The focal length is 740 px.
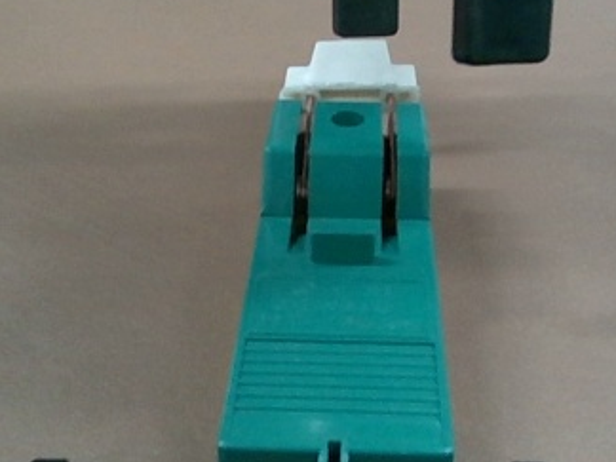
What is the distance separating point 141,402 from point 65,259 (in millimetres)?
65

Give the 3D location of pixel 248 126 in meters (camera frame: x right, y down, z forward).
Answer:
(-0.023, -0.041, 0.288)

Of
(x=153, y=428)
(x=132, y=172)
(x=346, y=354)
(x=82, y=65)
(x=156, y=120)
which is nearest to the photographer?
(x=346, y=354)

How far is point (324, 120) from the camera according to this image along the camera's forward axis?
0.625 ft

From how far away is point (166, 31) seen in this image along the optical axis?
36.6 cm

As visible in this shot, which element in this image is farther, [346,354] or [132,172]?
[132,172]

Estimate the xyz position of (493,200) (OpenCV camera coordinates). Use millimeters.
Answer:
(62, -10, 245)

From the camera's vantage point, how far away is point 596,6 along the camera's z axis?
0.388 metres

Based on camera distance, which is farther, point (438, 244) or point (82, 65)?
point (82, 65)

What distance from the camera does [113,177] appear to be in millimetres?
261

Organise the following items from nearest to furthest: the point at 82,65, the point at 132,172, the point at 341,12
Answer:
the point at 341,12 < the point at 132,172 < the point at 82,65

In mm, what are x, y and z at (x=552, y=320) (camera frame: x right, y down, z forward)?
(67, 24, 199)

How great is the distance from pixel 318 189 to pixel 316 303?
32 millimetres

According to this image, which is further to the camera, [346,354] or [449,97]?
[449,97]

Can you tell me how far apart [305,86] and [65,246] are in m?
0.089

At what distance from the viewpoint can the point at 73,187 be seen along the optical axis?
255 millimetres

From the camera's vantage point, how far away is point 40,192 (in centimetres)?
25.4

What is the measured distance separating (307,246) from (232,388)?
4.5cm

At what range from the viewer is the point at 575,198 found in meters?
0.245

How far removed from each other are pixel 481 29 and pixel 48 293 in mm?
138

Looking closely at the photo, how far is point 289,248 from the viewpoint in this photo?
178 mm

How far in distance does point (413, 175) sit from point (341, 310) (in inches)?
1.61

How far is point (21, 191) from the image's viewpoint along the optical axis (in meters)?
0.255
